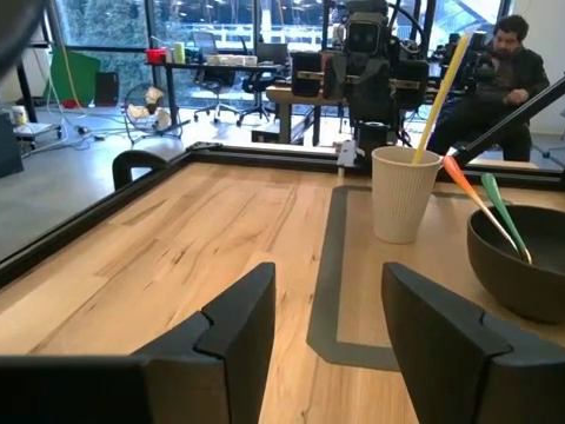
[request] From this vantage point, how far off is pixel [460, 245], in inches?
[reply] around 18.9 inches
[request] How far into the scene is pixel [67, 154], counting from the camera, in inches?
[reply] around 151.2 inches
[request] Depth reading at pixel [92, 206], in inches?
[reply] around 21.5 inches
[request] how far away is pixel [130, 266] from the camera in this shot
[inches]
[reply] around 17.1 inches
[request] What's the distance from my viewpoint to pixel [337, 177], in inches?
[reply] around 28.2 inches
[request] Estimate depth: pixel [559, 252]. [inches]
[reply] around 15.4 inches
[request] In this picture, how far from the camera is pixel [145, 74], in inches?
[reply] around 172.6 inches
[request] So how far is pixel [460, 245] from pixel [145, 74], in inches?
[reply] around 180.3 inches
